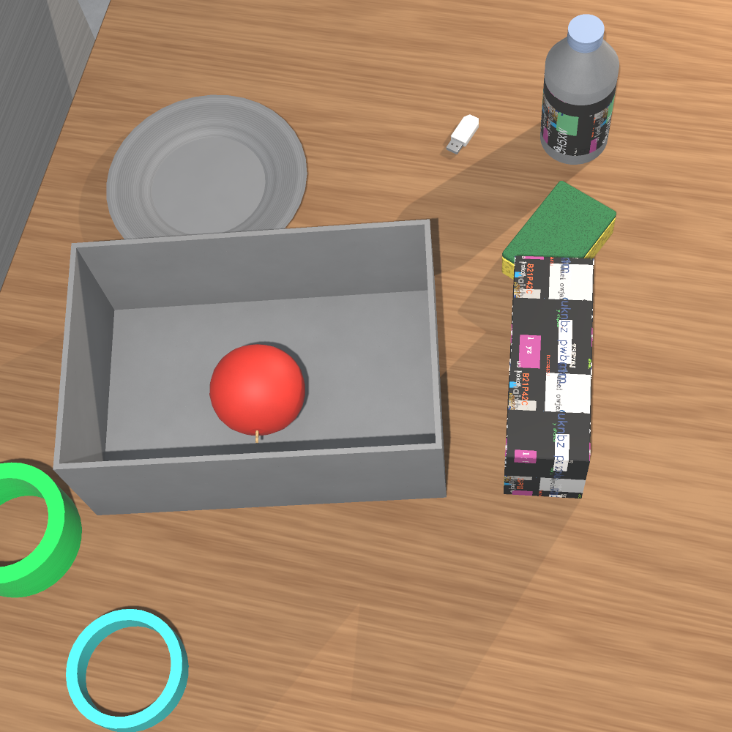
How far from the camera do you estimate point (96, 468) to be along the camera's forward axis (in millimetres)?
958

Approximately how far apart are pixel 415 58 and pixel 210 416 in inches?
16.56

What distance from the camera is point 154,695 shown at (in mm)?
1000

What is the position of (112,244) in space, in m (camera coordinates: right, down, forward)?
(-0.211, -0.102, 1.035)

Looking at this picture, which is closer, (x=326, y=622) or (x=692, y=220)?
(x=326, y=622)

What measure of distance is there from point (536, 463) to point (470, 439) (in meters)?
0.11

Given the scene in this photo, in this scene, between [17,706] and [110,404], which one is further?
[110,404]

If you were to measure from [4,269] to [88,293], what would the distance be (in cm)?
56.5

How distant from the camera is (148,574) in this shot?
104.1 cm

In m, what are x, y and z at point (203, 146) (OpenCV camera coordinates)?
(-0.158, -0.213, 1.206)

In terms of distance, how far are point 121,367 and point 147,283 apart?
81 mm

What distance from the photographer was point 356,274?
1.09 m

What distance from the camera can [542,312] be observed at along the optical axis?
1.00 metres

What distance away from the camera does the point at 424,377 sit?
42.86 inches

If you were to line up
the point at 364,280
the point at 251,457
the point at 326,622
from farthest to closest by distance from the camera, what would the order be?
1. the point at 364,280
2. the point at 326,622
3. the point at 251,457

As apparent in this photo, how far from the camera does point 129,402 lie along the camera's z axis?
3.620ft

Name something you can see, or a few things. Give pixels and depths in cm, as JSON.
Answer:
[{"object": "plate", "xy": [206, 170], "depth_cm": 119.5}, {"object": "bottle", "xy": [578, 93], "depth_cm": 106.7}]

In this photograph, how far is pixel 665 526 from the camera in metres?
1.02
